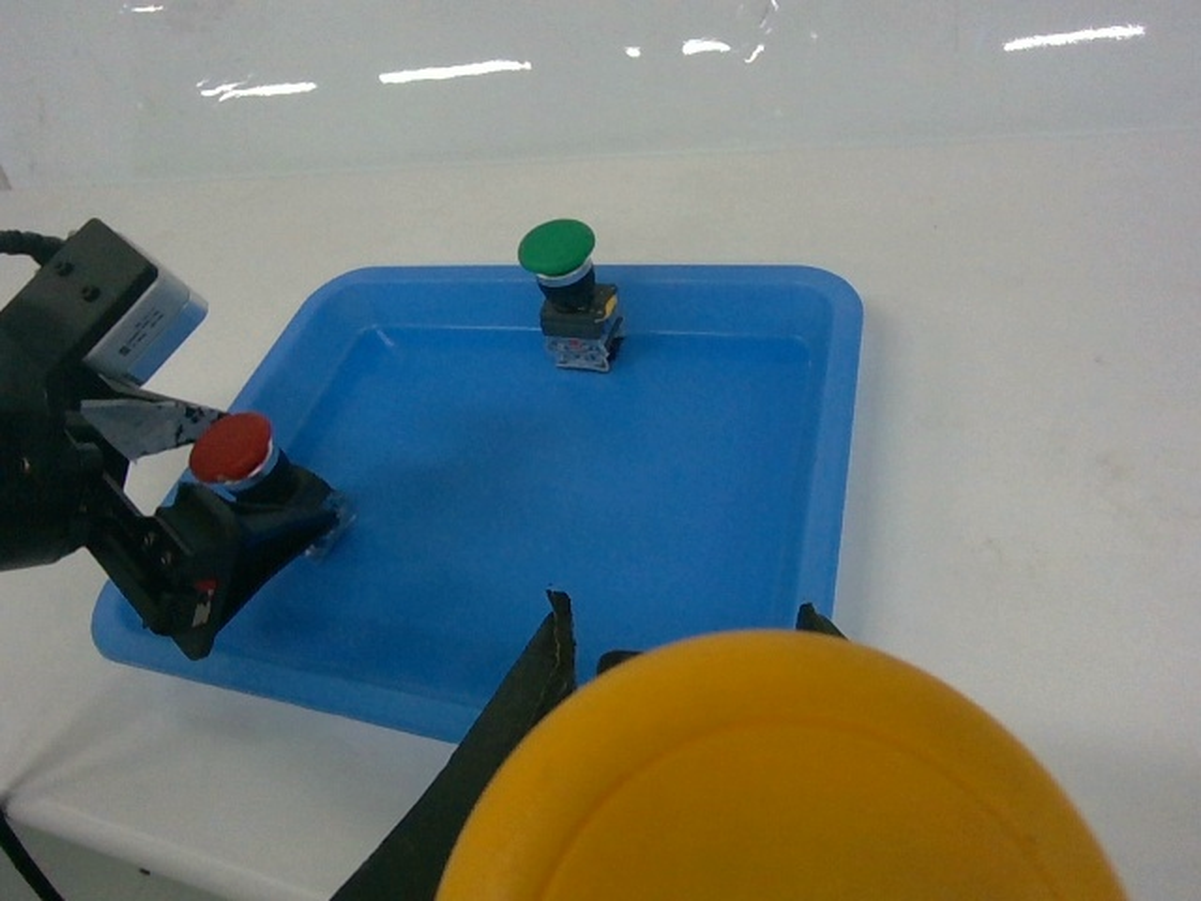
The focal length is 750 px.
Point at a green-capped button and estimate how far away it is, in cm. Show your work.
Location: (556, 248)
Opposite edges: (518, 248), (592, 248)
Apparent size = 592 - 518 = 74 px
Real size ≈ 3.6 cm
Depth = focal length · real size / apparent size = 750 · 3.6 / 74 = 36.5 cm
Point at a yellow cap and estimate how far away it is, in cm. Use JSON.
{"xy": [736, 764], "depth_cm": 6.4}
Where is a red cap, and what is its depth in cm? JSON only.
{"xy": [231, 451], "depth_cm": 32.0}
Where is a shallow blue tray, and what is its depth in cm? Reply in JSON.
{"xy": [668, 488], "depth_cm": 34.9}
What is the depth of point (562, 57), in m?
0.540
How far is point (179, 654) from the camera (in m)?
0.320
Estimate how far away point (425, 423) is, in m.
0.412
